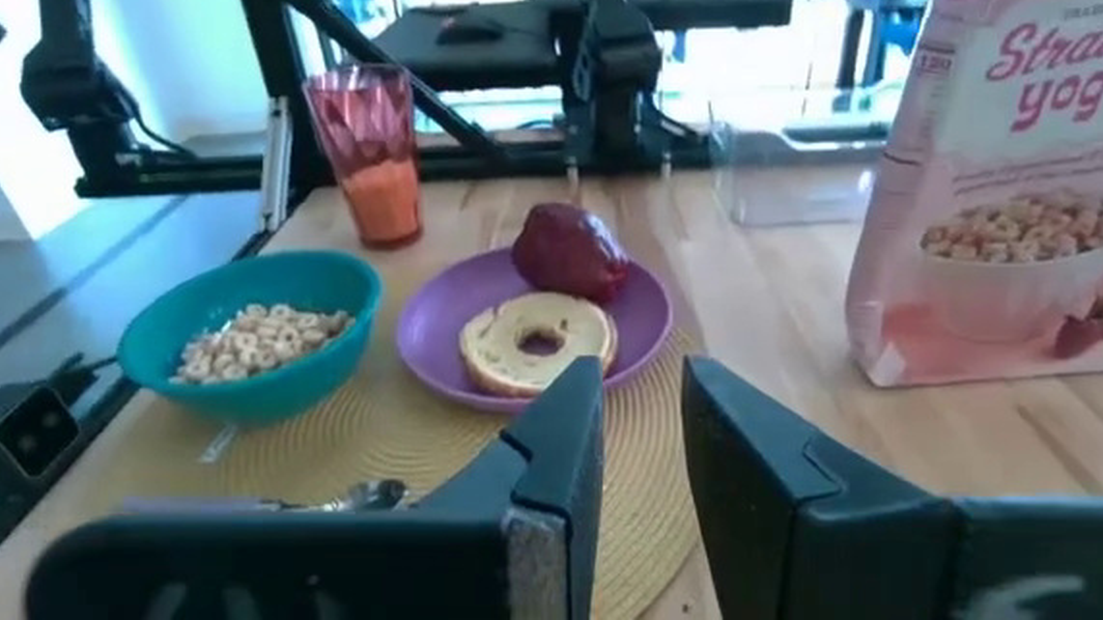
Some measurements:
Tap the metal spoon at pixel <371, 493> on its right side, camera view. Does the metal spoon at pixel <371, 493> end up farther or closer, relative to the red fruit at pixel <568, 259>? farther
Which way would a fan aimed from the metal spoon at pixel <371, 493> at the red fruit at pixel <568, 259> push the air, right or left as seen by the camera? right
